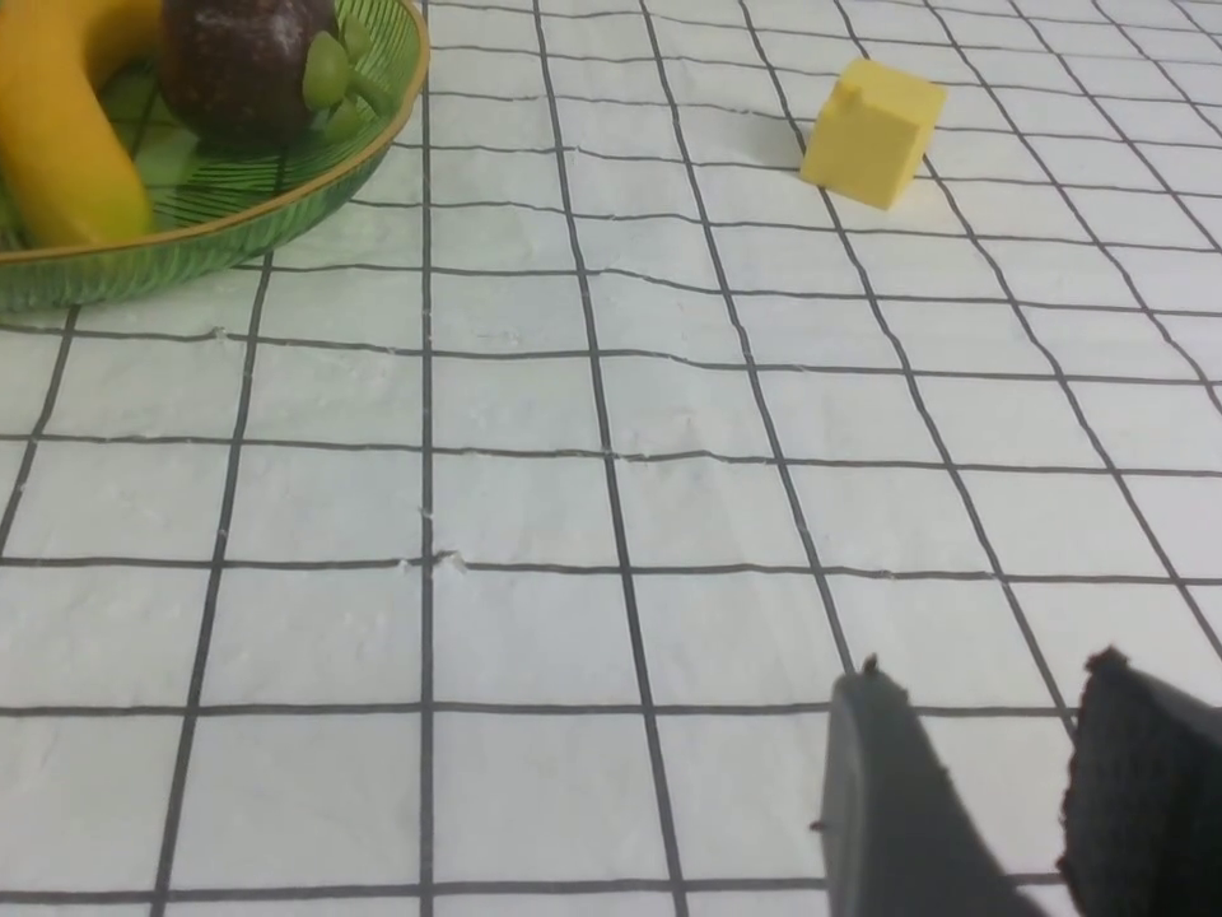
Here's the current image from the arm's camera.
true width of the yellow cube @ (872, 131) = 3.9 cm
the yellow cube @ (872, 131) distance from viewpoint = 40.0 cm
